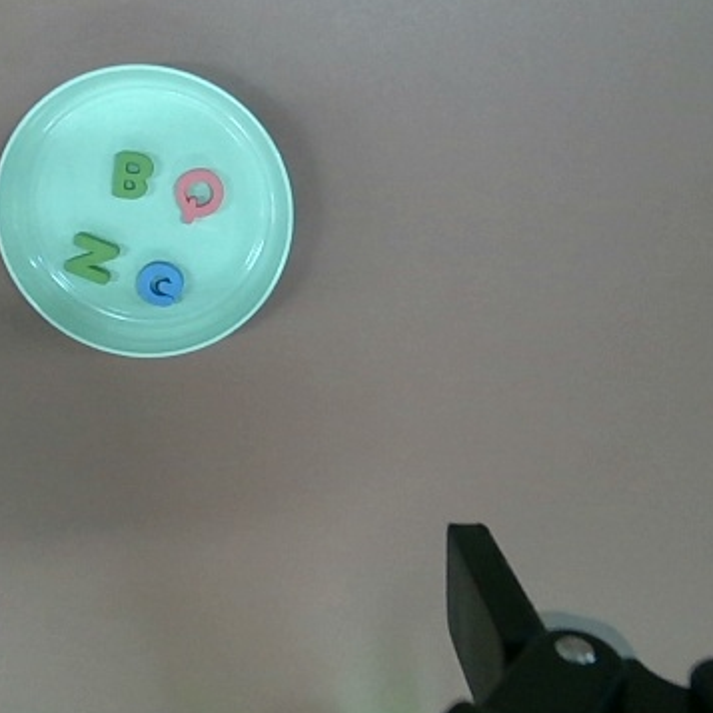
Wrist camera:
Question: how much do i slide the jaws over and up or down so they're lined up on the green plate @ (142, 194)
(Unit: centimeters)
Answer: left: 7.2; up: 6.1

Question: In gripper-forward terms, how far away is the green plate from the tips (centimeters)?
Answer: 37.4

